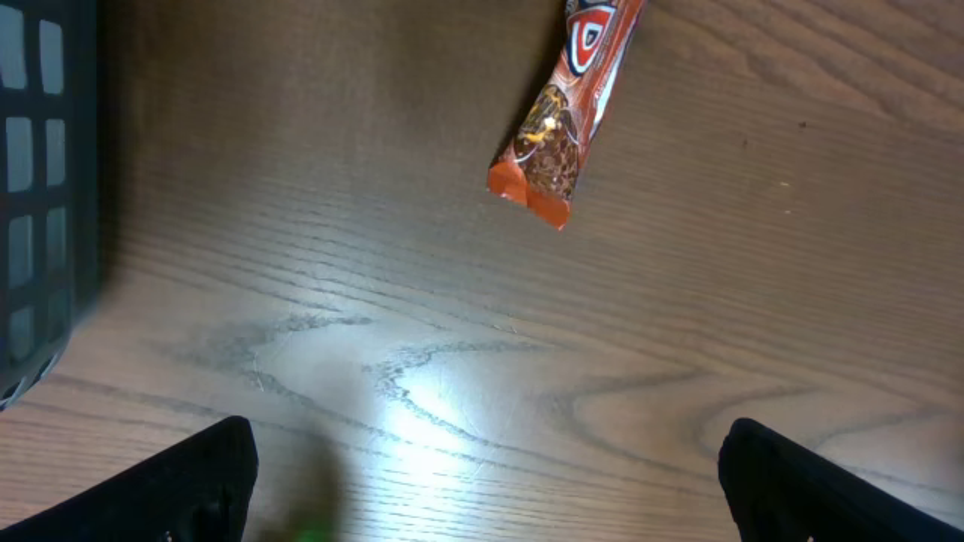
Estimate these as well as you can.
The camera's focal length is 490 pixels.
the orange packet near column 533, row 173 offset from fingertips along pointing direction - 17.9 cm.
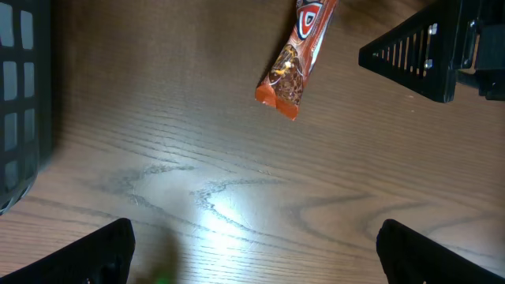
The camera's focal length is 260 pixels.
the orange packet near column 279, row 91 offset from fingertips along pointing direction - 17.8 cm.
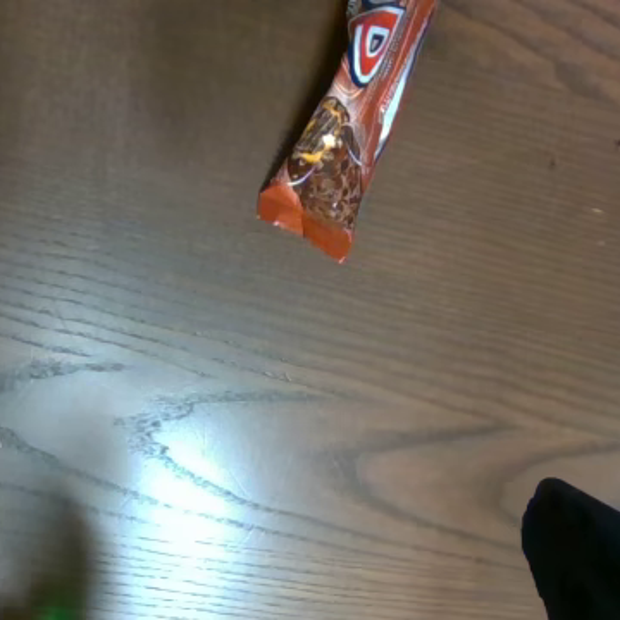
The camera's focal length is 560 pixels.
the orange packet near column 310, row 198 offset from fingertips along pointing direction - 17.9 cm.
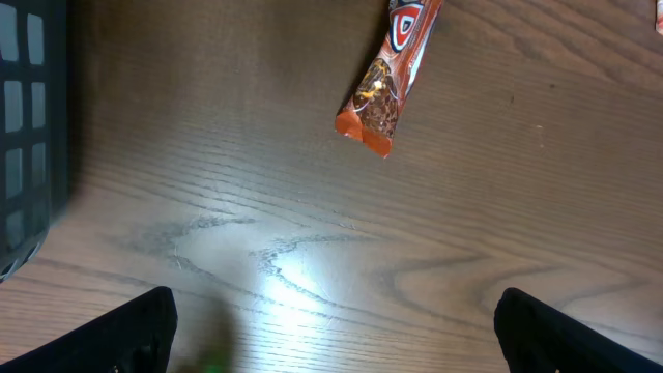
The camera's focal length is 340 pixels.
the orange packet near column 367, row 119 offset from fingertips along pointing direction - 17.9 cm.
